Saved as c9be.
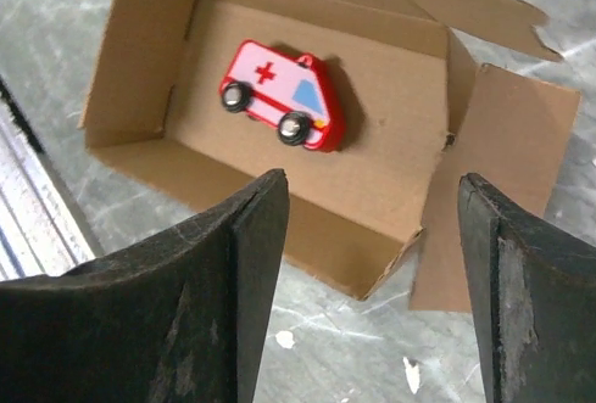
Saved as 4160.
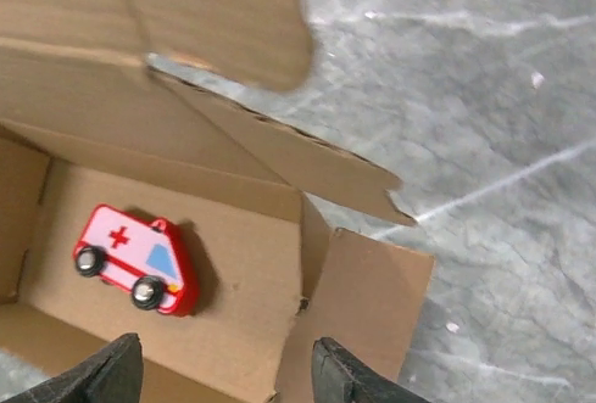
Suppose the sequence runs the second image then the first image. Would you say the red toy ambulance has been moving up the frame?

yes

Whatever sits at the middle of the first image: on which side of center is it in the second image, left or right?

left

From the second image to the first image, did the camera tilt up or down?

down

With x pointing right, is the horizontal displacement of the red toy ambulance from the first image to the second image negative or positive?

negative

